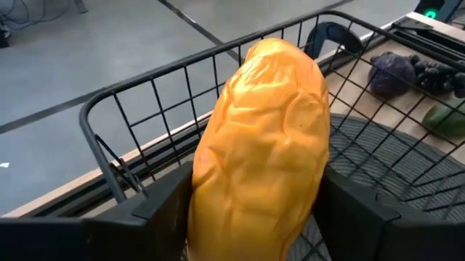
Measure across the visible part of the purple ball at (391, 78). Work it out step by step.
Physical span ≈ 6.5 cm
Edges: (391, 53), (391, 98)
Span in pixels = 98 - 53 = 45 px
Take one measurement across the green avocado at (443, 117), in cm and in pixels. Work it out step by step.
Physical span ≈ 4.1 cm
Edges: (443, 104), (443, 135)
Span in pixels = 135 - 104 = 31 px
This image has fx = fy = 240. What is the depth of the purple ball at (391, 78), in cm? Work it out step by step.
Depth = focal length · physical span / span in pixels = 240 · 6.5 / 45 = 34.7 cm
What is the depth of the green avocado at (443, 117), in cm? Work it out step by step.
Depth = focal length · physical span / span in pixels = 240 · 4.1 / 31 = 31.7 cm
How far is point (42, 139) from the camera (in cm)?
127.6
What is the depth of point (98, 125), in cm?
135.6
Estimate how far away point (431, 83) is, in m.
0.359
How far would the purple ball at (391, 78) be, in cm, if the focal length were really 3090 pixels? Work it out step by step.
Depth = focal length · physical span / span in pixels = 3090 · 6.5 / 45 = 446.3 cm
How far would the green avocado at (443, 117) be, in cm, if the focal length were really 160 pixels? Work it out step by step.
Depth = focal length · physical span / span in pixels = 160 · 4.1 / 31 = 21.2 cm
